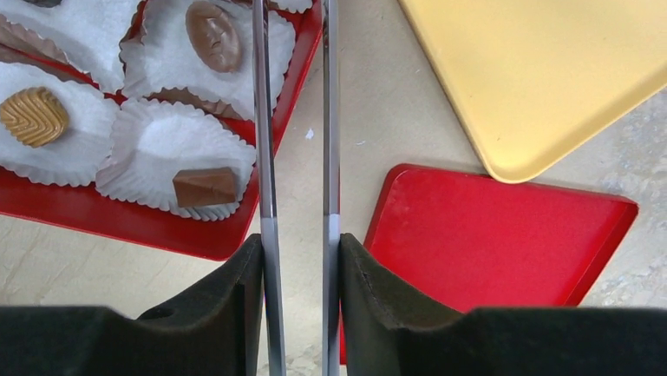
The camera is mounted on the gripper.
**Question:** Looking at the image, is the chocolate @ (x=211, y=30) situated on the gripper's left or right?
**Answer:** Left, no doubt.

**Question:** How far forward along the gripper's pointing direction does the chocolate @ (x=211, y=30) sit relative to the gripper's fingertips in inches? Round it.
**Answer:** About 4 in, forward only.

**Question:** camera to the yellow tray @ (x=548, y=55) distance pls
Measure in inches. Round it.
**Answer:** 10 in, roughly.

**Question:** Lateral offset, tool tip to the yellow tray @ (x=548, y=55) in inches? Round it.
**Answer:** Best guess: 6 in to the right.

